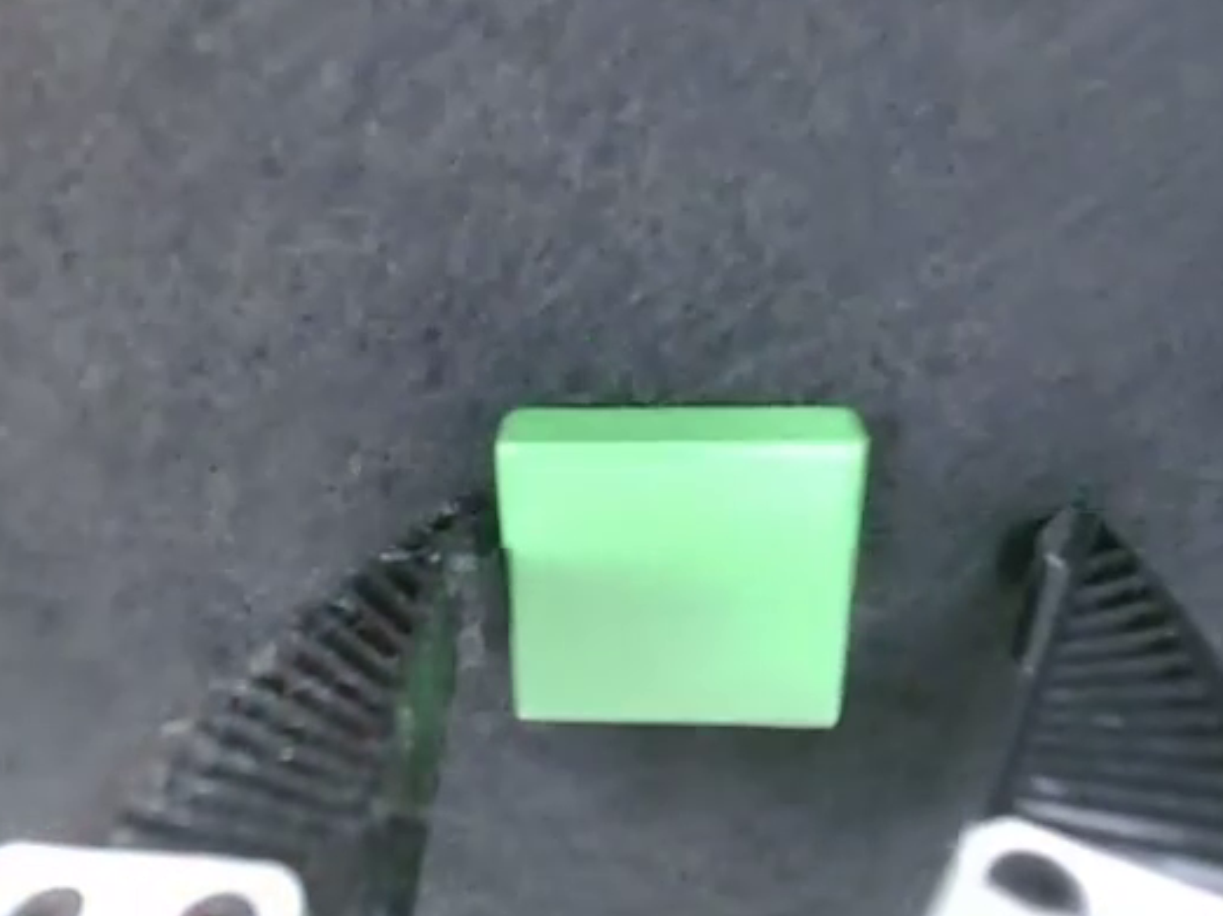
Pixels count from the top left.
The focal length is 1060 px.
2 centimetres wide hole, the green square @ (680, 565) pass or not No.
